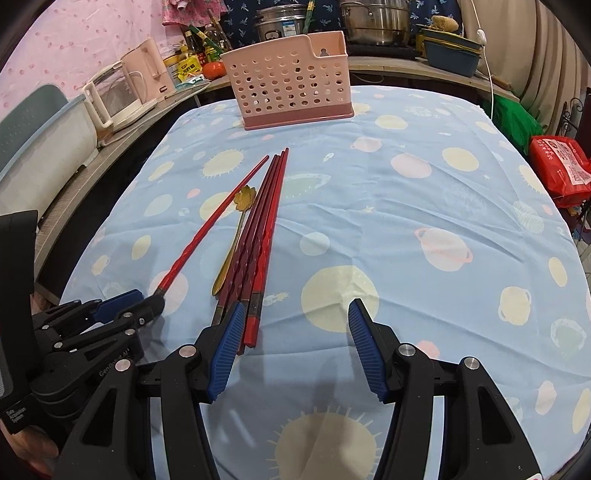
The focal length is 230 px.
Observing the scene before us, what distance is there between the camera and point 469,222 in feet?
0.55

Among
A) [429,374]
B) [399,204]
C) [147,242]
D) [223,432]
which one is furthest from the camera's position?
[147,242]

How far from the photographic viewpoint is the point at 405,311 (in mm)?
139

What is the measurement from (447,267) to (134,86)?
0.90 meters

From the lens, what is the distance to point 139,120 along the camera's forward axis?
1.602ft

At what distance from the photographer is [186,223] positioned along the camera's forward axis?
0.781 ft

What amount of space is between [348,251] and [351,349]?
7.5 centimetres

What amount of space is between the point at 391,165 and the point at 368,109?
17.9cm

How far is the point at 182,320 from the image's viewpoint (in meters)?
0.17

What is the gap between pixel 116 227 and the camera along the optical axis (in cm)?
27.4

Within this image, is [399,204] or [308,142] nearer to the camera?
[399,204]

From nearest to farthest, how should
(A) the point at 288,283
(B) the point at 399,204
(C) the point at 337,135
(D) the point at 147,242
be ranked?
(A) the point at 288,283 < (B) the point at 399,204 < (D) the point at 147,242 < (C) the point at 337,135

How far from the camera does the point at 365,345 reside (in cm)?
9.0

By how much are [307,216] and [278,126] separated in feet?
0.72

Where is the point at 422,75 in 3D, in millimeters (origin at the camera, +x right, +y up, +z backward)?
(367, 486, -475)

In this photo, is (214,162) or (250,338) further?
(214,162)

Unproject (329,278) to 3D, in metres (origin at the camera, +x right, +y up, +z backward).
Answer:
(0.024, -0.028, -0.166)

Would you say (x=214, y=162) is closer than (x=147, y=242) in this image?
No

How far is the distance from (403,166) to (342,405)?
0.767 ft

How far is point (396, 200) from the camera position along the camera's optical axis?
200mm

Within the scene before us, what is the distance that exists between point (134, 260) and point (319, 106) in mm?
335

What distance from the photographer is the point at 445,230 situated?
169mm

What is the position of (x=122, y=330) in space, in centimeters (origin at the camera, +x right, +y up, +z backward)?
(-10.9, -5.6, -10.8)
